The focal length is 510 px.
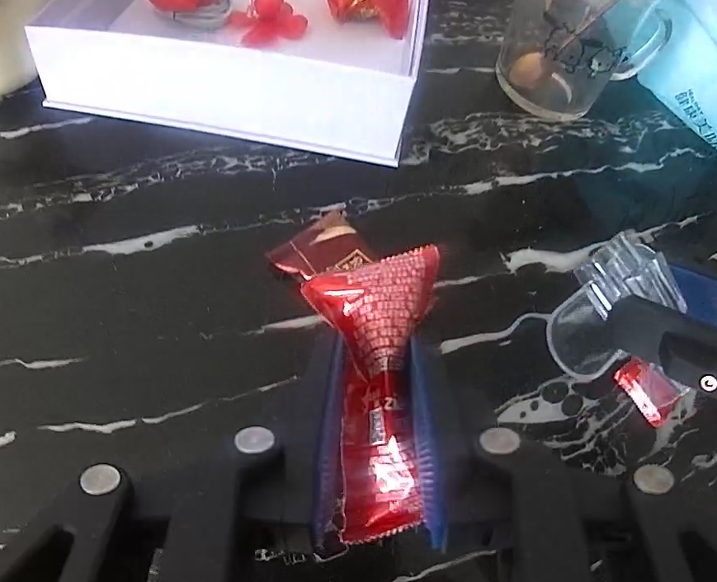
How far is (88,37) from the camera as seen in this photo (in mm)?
210

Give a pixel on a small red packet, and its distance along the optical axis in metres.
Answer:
[644,393], 0.211 metres

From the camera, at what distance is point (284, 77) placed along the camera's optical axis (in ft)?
0.730

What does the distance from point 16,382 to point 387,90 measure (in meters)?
0.217

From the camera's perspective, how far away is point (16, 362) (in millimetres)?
188

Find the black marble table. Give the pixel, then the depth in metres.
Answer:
(104, 301), 0.208 metres

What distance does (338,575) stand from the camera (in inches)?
6.71

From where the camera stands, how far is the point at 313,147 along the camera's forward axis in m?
0.262

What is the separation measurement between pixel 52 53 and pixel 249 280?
0.172 metres

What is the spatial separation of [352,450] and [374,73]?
17.0 cm

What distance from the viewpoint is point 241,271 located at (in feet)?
0.740

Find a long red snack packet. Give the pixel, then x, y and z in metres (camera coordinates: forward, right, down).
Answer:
(380, 343), at (0.116, 0.005, 0.012)

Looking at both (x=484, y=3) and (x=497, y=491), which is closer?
(x=497, y=491)

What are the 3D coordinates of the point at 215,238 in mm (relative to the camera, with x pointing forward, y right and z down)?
(232, -67, -23)

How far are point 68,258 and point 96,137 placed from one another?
8.0 cm

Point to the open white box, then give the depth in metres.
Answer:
[247, 70], 0.222 metres

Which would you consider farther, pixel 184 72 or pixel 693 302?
pixel 184 72

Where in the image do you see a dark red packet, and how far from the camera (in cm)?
[322,251], 23.3 cm

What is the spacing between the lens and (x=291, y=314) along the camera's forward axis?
219 mm

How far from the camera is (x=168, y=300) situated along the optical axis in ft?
0.701

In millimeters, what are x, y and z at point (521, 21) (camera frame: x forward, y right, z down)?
(259, 97, -158)

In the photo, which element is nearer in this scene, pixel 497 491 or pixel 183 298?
pixel 497 491
